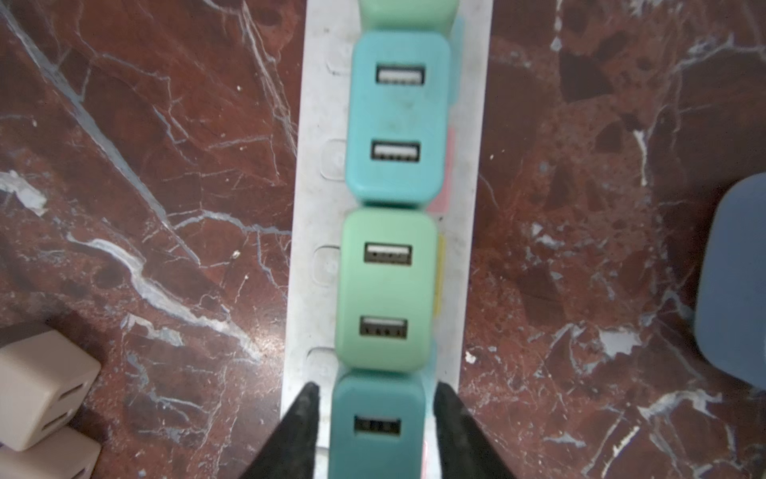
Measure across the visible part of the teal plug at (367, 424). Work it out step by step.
True size: about 2.4 cm
Opposite edges: (330, 423), (424, 428)
Apparent size = sqrt((424 - 330)^2 + (428 - 423)^2) = 94 px
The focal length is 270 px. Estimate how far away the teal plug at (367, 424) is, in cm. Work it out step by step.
Distance = focal length * true size / apparent size = 270 * 2.4 / 94 = 6.9 cm
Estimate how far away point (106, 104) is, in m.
0.149
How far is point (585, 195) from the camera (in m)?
0.141
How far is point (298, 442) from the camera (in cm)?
7.0
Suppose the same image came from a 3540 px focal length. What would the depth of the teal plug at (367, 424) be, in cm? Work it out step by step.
Distance = focal length * true size / apparent size = 3540 * 2.4 / 94 = 90.4 cm
